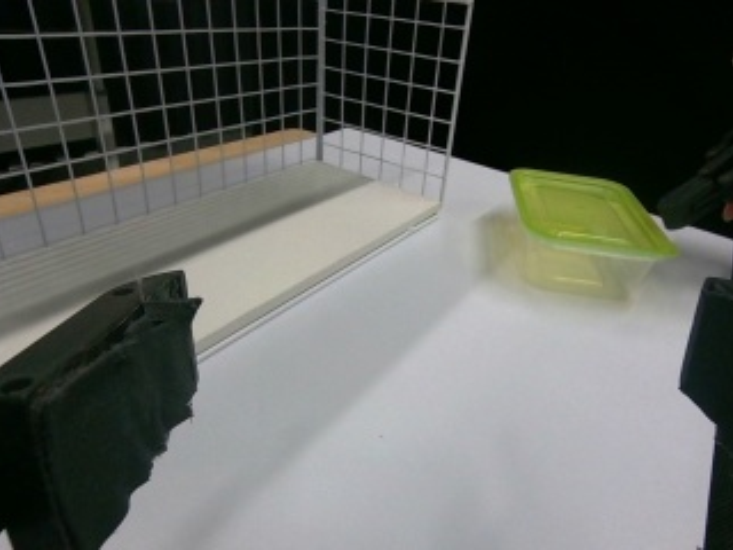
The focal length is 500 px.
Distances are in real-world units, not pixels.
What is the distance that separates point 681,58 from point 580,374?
0.505 metres

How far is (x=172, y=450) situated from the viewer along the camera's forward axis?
0.766 feet

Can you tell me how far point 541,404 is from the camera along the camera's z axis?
27.4 cm

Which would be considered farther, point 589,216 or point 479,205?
point 479,205

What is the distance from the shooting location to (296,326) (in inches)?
12.57

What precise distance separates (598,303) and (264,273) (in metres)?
0.248

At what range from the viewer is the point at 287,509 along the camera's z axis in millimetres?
211

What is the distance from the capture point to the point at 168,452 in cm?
23.2

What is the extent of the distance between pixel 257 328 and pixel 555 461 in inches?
7.36

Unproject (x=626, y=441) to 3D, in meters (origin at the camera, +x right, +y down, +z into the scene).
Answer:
(0.138, 0.088, 0.255)

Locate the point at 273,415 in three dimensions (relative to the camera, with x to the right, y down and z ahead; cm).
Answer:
(-4.7, 7.2, 25.5)

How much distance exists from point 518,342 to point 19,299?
0.305m

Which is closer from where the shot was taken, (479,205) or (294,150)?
(479,205)

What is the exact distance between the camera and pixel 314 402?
26.5cm

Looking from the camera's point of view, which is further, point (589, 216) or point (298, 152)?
point (298, 152)

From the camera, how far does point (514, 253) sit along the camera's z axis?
42.9 centimetres

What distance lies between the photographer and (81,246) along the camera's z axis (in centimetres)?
35.5

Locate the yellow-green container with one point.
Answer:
(585, 225)
